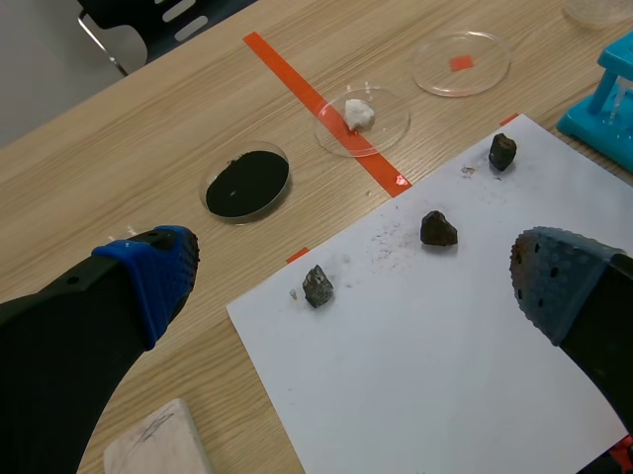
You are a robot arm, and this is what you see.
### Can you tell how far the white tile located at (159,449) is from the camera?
The depth is 25 centimeters.

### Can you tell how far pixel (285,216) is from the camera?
The depth is 34 centimeters.

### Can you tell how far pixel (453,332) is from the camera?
The depth is 26 centimeters.

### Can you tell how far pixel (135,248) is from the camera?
The depth is 9 centimeters.

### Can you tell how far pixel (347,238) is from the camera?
The depth is 31 centimeters.

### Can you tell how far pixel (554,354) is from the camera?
The depth is 24 centimeters.

